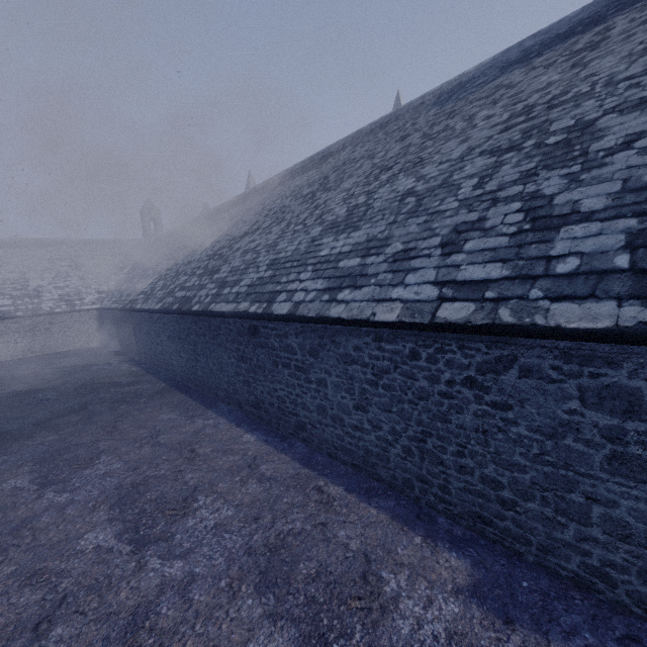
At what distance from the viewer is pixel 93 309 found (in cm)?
2488

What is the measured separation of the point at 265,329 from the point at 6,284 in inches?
1063

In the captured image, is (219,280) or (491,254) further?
(219,280)

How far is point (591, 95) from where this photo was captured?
16.6 ft

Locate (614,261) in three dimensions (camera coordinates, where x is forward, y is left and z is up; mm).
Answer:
(3199, -2874, 615)

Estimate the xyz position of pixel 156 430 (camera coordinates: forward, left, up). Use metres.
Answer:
(8.48, 4.38, -2.79)

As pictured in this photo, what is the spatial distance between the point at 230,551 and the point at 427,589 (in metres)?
2.52

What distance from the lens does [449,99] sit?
902cm

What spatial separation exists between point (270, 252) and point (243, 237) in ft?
12.7

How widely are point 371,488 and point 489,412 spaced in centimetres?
254

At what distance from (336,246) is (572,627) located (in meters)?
6.47

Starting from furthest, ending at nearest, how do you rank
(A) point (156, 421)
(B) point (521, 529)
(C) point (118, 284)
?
(C) point (118, 284), (A) point (156, 421), (B) point (521, 529)

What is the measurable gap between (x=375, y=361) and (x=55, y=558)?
533cm

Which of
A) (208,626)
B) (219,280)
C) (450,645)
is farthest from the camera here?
(219,280)

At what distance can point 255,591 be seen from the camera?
12.3 feet

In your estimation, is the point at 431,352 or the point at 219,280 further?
the point at 219,280

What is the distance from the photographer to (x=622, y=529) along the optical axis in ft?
10.3

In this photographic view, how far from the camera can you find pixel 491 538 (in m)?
4.14

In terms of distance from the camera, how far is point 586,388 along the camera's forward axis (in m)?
3.17

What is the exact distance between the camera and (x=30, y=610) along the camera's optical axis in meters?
3.78

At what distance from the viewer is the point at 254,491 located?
5.59 meters

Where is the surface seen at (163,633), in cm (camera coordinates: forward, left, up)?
(339, 168, -325)
